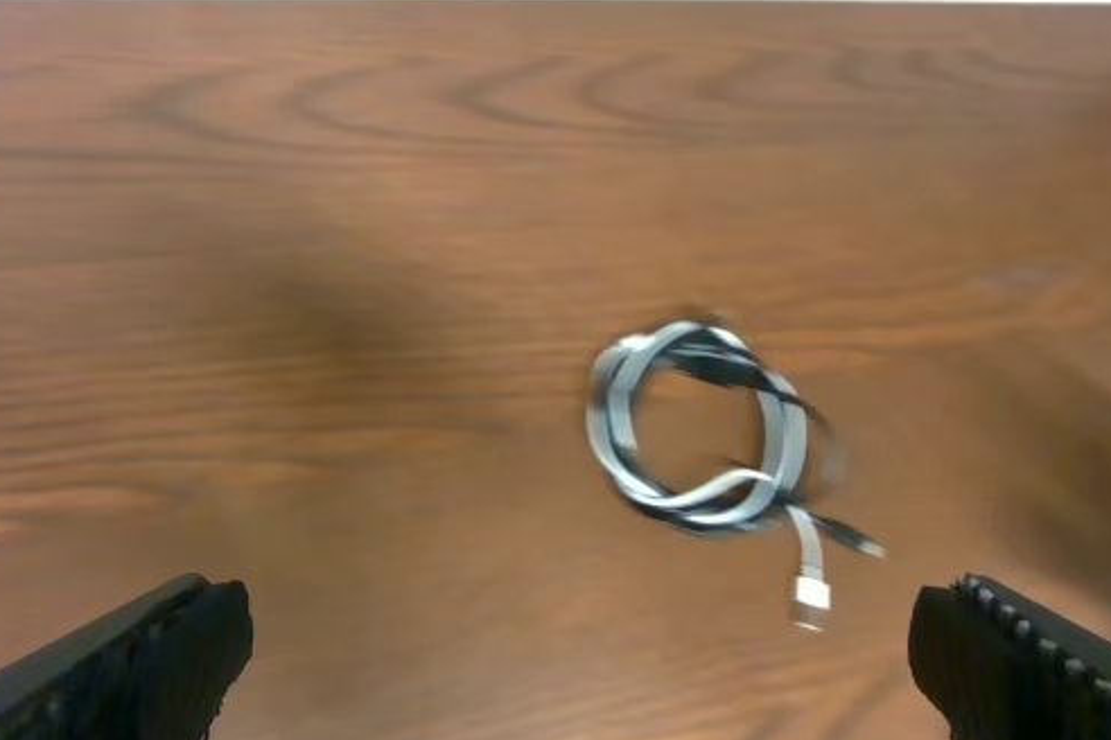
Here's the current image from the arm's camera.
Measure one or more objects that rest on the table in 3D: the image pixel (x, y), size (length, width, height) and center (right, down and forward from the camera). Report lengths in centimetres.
coiled gray cable: [741, 499], [19.2, 11.9, 2.2], [10.3, 5.2, 42.8] cm

